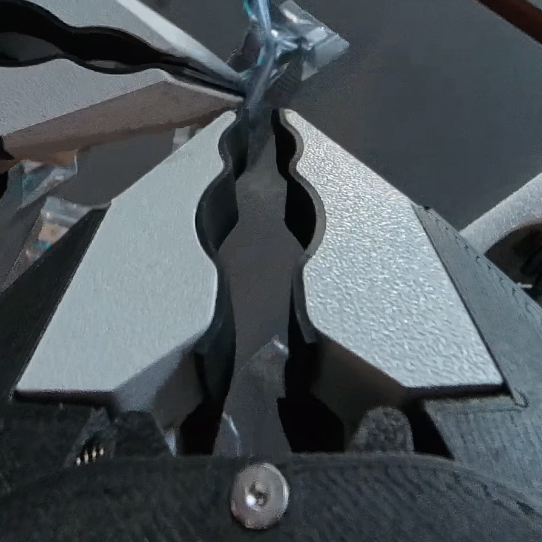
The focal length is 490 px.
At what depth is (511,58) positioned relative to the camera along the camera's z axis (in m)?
0.28

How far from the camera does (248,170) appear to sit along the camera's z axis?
290 millimetres

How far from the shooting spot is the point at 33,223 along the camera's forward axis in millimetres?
311

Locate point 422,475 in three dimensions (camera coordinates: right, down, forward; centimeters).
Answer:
(1.6, 2.0, 5.9)

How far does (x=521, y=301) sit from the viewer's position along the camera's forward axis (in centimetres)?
8.0

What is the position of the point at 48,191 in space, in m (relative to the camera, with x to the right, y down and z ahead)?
(-0.146, -0.054, 0.315)

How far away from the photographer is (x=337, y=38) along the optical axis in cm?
30.0

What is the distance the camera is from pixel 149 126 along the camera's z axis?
0.13 meters

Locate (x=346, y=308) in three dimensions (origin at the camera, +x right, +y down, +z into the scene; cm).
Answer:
(1.1, 0.5, 7.9)

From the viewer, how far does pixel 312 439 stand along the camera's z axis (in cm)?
24.9

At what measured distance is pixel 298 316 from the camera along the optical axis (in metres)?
0.08

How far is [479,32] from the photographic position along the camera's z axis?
28.3cm
